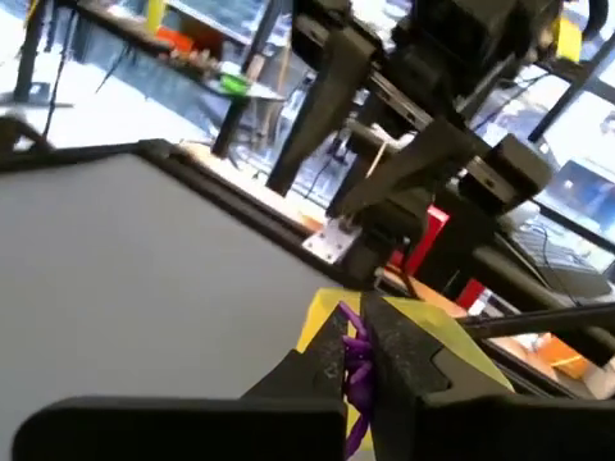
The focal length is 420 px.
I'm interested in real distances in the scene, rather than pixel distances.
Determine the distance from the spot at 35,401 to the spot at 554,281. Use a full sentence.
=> The actual distance between the spot at 35,401 and the spot at 554,281 is close to 85.1 centimetres.
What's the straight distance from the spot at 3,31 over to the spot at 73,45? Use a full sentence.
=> distance from the spot at 3,31 to the spot at 73,45 is roughly 65.1 centimetres
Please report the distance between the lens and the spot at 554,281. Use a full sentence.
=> In camera coordinates, the spot at 554,281 has a depth of 80.3 centimetres.
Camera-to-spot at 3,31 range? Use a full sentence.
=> In this image, the depth of the spot at 3,31 is roughly 317.9 centimetres.
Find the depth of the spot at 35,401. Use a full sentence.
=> The distance from the camera to the spot at 35,401 is 24.9 centimetres.
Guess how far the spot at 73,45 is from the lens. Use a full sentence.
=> The z-distance from the camera to the spot at 73,45 is 305.6 centimetres.
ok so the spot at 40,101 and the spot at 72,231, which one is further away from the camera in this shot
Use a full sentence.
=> Comparing the spot at 40,101 with the spot at 72,231, the object at greater depth is the spot at 40,101.
